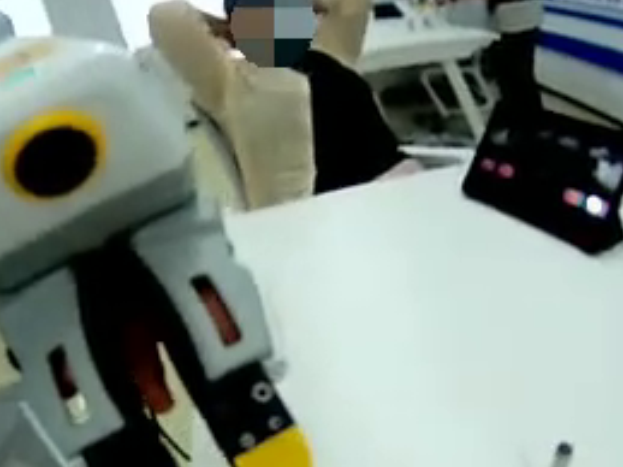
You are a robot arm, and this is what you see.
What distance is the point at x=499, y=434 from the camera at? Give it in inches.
13.1 inches

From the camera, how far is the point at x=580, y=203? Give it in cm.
52.5 centimetres

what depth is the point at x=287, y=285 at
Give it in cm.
56.3 centimetres

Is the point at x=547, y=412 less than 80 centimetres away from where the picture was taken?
Yes

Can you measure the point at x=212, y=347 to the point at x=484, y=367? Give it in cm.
32.2 centimetres

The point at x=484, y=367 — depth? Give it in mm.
396 millimetres

